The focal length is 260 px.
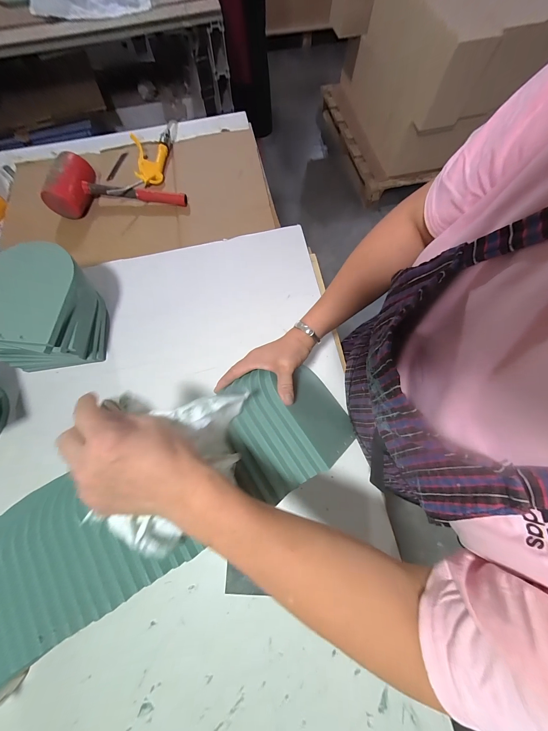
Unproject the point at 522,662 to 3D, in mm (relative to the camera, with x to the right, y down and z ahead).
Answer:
(131, 157, 137)

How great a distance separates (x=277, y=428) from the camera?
0.345 metres

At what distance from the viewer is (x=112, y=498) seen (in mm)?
199

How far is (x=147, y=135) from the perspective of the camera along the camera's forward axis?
2.482 ft

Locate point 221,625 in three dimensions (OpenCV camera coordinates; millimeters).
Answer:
(-76, 375, 374)

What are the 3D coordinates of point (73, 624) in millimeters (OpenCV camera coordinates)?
(-214, 277, 277)

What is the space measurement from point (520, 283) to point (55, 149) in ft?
3.653

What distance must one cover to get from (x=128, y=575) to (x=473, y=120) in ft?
7.719

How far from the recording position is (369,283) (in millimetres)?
349

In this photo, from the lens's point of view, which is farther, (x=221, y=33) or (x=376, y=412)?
(x=221, y=33)

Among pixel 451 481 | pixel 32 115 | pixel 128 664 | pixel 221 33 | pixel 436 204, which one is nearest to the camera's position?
pixel 451 481

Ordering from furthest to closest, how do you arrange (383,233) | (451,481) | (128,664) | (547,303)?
(128,664)
(383,233)
(451,481)
(547,303)

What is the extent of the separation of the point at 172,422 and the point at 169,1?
1660 mm

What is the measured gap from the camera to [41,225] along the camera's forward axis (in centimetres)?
78.9

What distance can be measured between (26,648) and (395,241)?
0.607m

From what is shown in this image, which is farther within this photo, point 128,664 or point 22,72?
point 22,72

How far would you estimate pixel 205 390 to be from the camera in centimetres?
49.5

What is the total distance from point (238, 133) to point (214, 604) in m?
1.073

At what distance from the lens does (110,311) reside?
53.4 centimetres

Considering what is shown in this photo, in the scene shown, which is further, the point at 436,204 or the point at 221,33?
the point at 221,33

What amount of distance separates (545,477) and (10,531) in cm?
51.2

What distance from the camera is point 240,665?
1.182 feet

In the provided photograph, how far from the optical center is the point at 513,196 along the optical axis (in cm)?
17.2
